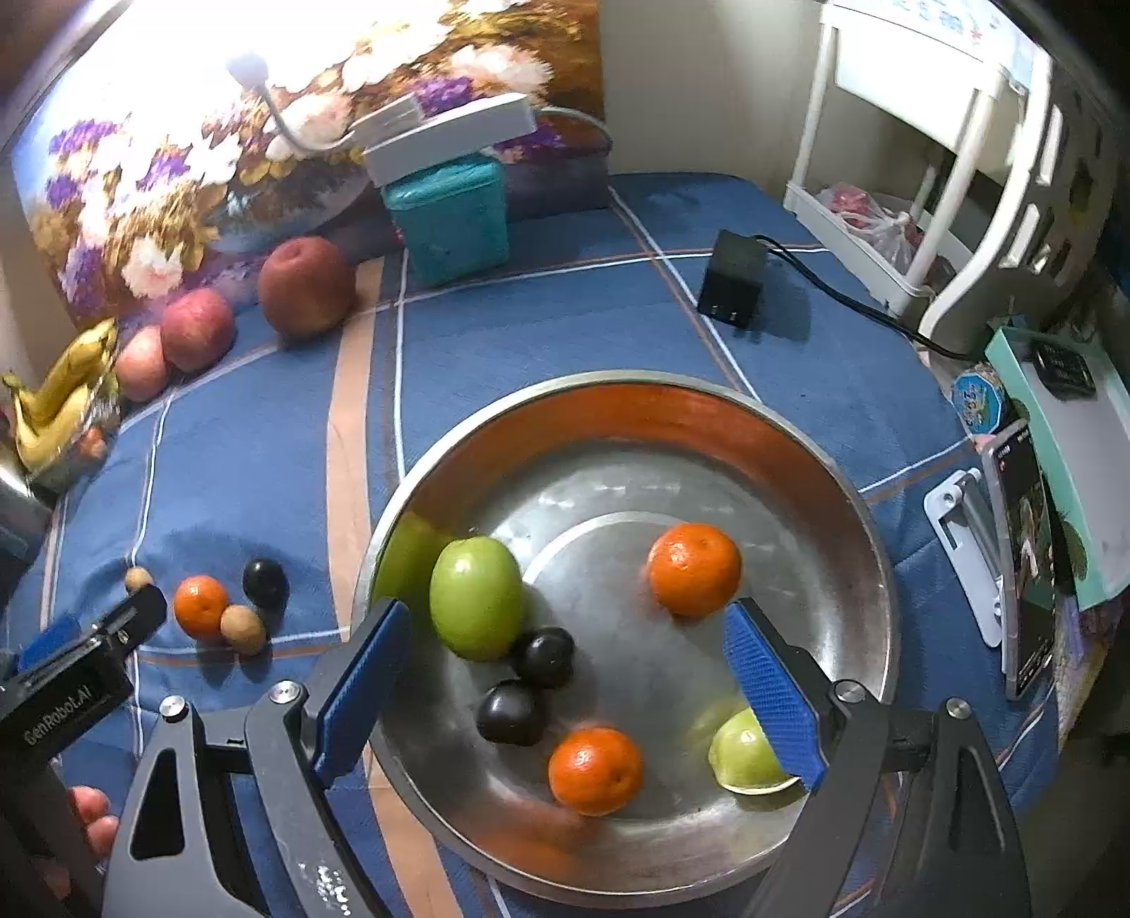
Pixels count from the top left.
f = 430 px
nearer to lens (the green fruit at (477,578) / the steel bowl) = the green fruit
